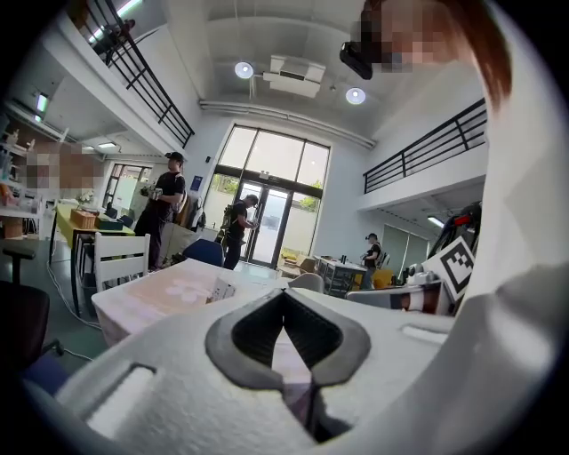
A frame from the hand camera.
<question>How far does the camera sit from the spot at (307,246)?</question>
<answer>I'd estimate 4.01 m.</answer>
<question>How far away from the viewer does the card holder located at (223,289) sit?</question>
<answer>I'd estimate 0.39 m.</answer>
<question>What's the camera depth reading for the spot at (383,272)?</question>
<answer>Somewhere near 3.76 m.</answer>
<question>How far away from the viewer does the spot at (357,162) sit?</question>
<answer>4.02 m.</answer>
<question>In this picture, how far from the camera is the spot at (302,221)?</question>
<answer>I'd say 4.06 m.</answer>
<question>does the spot at (223,108) sit further than 8 m away from the lens
Yes or no?</question>
<answer>no</answer>
<question>Looking at this photo, what's the depth of the spot at (285,108)?</question>
<answer>I'd estimate 3.58 m.</answer>
<question>what depth is the spot at (297,129) at</question>
<answer>Depth: 3.90 m.</answer>
